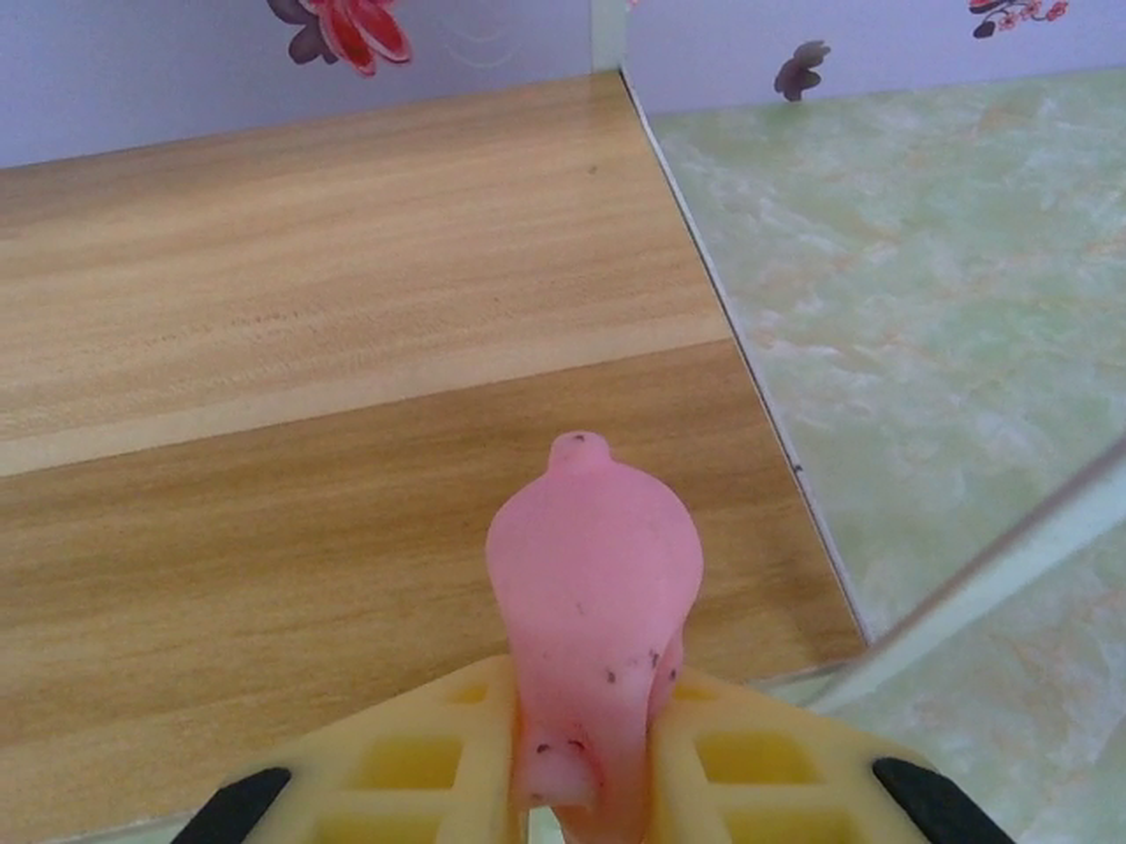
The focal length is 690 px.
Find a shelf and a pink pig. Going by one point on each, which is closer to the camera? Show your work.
Shelf: at (264, 352), depth ≈ 17.1 cm
Pink pig: at (595, 589), depth ≈ 7.1 cm
Comparison: 7.1 < 17.1
Answer: pink pig
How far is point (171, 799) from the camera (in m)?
0.119
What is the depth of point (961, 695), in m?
0.272
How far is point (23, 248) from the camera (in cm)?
19.5
